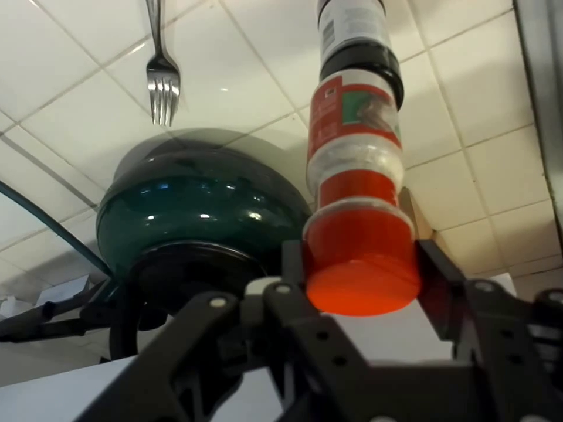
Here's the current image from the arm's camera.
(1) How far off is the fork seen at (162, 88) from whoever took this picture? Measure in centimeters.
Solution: 34 centimeters
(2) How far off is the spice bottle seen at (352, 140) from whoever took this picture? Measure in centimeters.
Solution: 18 centimeters
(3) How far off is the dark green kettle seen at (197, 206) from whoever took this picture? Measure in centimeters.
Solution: 35 centimeters
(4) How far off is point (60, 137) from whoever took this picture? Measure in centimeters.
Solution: 39 centimeters
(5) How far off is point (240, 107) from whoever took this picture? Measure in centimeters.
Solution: 36 centimeters
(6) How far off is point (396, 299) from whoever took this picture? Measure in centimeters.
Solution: 15 centimeters
